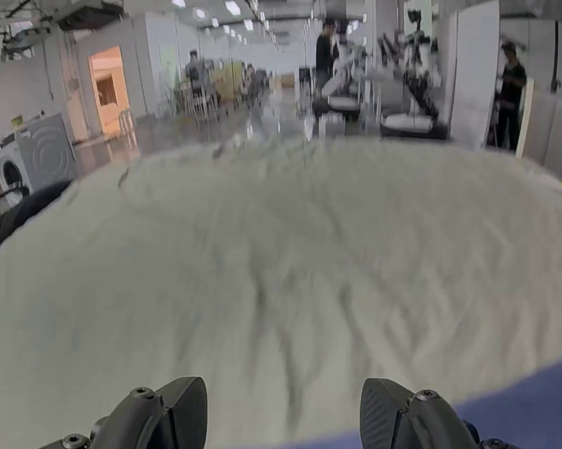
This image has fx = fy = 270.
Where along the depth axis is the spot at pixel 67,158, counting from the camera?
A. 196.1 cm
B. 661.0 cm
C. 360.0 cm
A
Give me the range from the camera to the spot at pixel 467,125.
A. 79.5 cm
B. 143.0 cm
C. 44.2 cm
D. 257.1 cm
D
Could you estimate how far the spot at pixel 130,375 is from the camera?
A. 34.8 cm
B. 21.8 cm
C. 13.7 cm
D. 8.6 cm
B
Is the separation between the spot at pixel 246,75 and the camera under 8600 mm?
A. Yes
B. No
A
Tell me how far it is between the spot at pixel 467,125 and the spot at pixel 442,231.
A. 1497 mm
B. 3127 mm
B
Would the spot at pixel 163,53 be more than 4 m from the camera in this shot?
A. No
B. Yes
B
